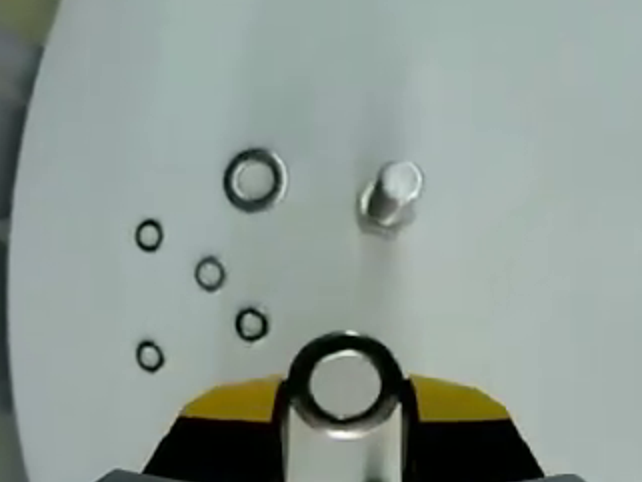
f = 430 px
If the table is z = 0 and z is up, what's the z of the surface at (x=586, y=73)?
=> 0.0 cm
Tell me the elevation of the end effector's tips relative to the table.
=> 8.8 cm
